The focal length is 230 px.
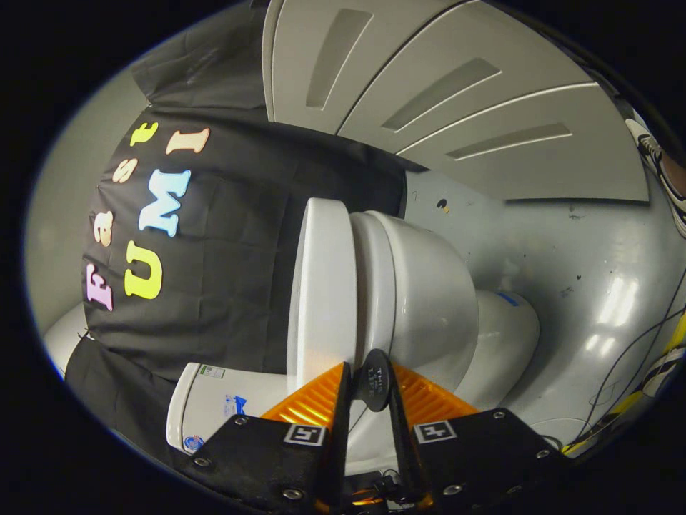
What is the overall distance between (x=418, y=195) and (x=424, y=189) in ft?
0.14

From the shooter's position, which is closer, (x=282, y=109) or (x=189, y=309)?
(x=282, y=109)

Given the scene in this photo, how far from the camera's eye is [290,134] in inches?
36.64

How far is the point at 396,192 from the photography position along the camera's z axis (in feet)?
3.37

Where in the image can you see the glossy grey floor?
(584, 286)

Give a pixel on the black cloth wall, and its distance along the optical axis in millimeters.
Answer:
(227, 272), 962 millimeters

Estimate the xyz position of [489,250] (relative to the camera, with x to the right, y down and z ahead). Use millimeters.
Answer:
(362, -23, 500)

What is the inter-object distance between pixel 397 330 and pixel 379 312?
0.02m

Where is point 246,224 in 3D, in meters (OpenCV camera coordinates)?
(-0.419, -0.163, 0.950)

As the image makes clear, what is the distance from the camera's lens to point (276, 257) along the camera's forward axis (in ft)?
3.21

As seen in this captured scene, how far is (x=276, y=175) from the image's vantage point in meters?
0.95

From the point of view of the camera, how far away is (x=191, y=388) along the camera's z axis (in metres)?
0.32

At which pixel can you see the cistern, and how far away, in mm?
(220, 408), 301 mm

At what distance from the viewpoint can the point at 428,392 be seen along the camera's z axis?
9.0cm

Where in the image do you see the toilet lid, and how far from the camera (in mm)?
(322,286), 137 mm

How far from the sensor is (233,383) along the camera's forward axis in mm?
380

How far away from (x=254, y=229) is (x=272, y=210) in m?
0.12

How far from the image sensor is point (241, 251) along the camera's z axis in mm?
959

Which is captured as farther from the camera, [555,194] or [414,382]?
[555,194]

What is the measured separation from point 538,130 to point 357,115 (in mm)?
198

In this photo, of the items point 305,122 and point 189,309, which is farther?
point 189,309
